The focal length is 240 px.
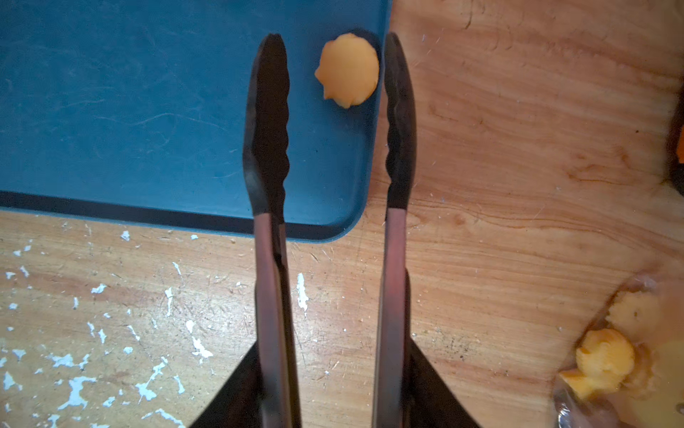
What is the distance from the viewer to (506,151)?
0.621 ft

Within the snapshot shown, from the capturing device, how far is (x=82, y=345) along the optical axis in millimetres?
186

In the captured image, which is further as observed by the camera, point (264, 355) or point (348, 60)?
point (348, 60)

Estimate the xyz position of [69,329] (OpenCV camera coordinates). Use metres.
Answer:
(-0.205, 0.087, 0.185)

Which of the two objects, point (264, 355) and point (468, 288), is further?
point (468, 288)

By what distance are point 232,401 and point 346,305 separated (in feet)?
0.451

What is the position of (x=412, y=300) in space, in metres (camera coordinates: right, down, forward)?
(0.064, 0.070, 0.196)

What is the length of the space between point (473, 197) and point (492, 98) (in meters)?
0.072

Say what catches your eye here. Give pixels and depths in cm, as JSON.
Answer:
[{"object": "tabletop", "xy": [519, 186], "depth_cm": 19.2}]

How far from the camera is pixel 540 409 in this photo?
21.0 centimetres

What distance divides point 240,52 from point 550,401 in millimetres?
366

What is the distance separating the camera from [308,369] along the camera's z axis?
0.645 feet

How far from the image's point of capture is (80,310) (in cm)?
18.4

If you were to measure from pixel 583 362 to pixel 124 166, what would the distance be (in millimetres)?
383

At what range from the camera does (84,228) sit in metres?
0.181

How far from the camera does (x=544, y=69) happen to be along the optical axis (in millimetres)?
185

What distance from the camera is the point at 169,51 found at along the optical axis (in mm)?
166

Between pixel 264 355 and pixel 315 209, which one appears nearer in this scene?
pixel 264 355
